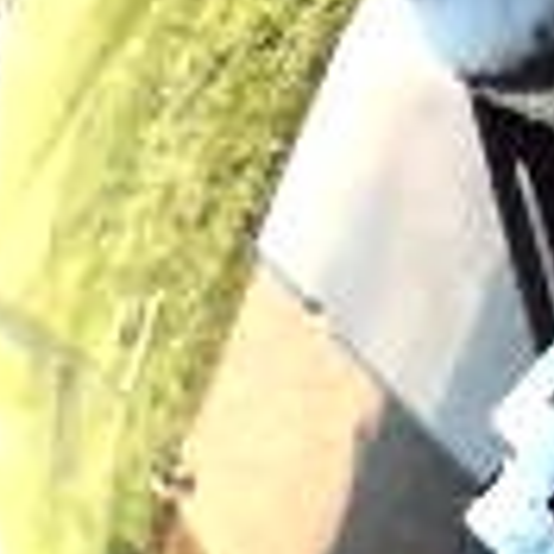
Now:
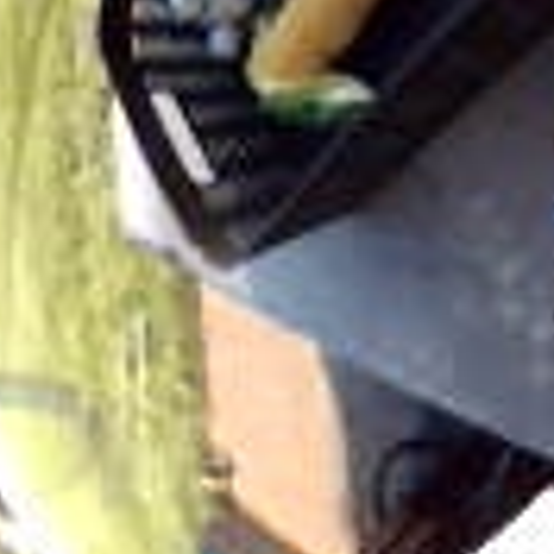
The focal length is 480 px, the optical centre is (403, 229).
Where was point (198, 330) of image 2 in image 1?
[220, 339]
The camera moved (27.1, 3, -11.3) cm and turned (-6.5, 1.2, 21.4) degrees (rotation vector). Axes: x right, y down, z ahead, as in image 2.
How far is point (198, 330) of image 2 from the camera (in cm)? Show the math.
Same point in image 1: (220, 339)
Lens distortion: too large to triangulate
Estimated depth ≈ 176.2 cm
